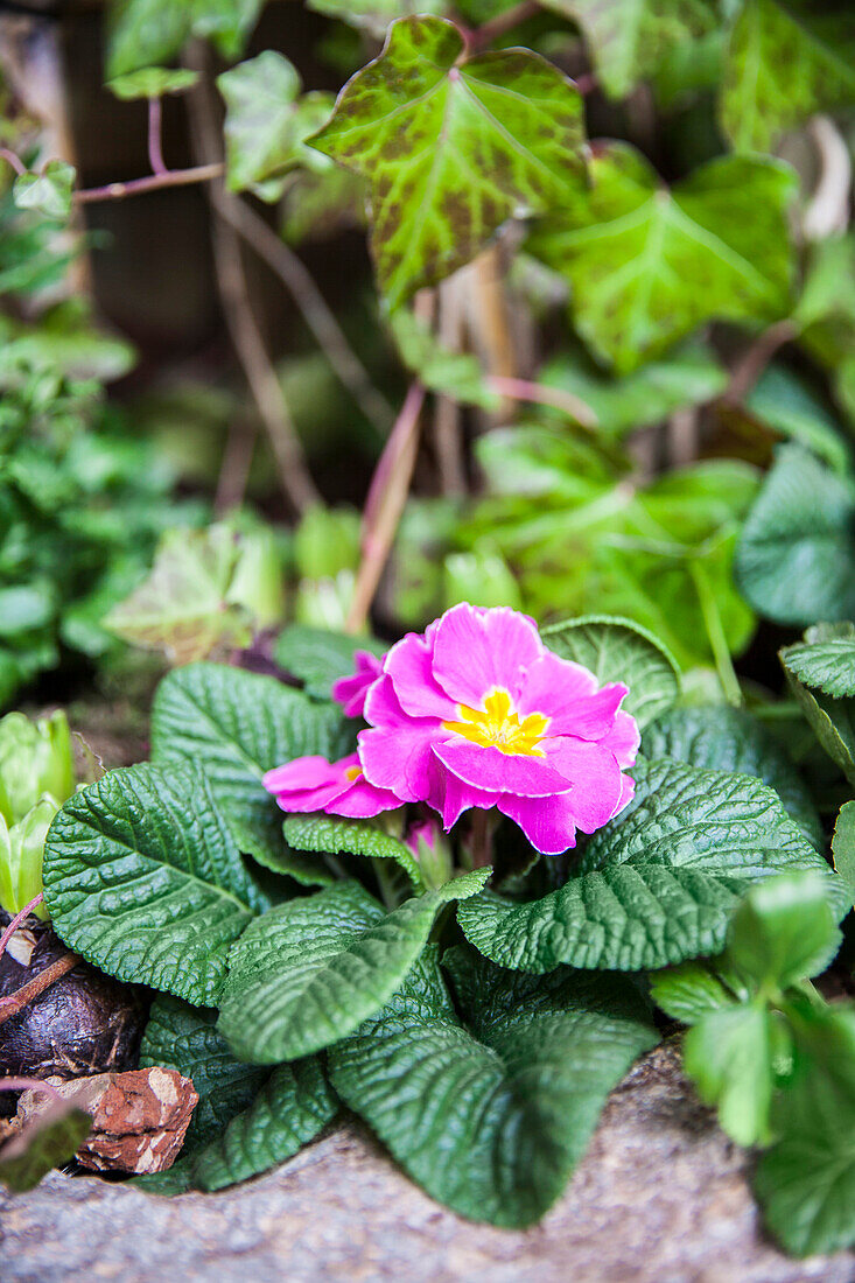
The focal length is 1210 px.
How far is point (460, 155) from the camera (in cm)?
26.4
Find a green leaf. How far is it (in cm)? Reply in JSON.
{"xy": [653, 880], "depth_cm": 19.1}
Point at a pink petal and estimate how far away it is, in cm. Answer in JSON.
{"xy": [498, 769], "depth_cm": 19.0}
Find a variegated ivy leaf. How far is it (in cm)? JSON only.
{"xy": [451, 148], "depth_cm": 26.3}
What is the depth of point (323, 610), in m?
0.322
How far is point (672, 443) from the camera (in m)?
0.374
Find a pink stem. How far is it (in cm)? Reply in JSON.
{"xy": [155, 138], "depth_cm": 27.3}
